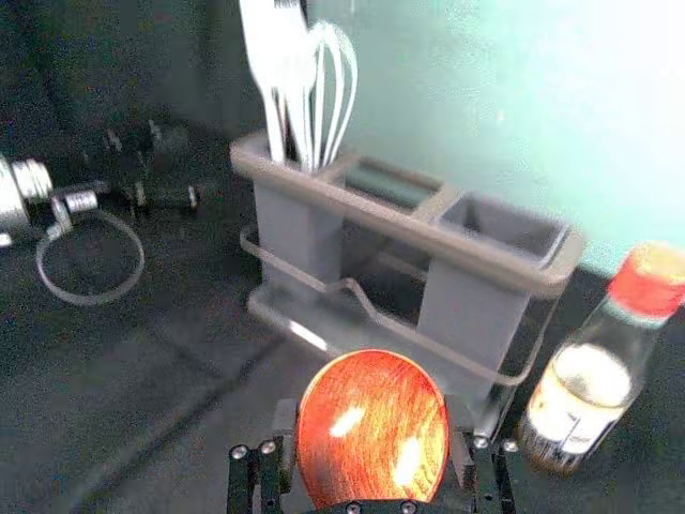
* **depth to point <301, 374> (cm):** 35.0
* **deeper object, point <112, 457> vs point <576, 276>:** point <576, 276>
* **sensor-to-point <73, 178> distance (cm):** 35.1
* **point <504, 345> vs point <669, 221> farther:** point <669, 221>
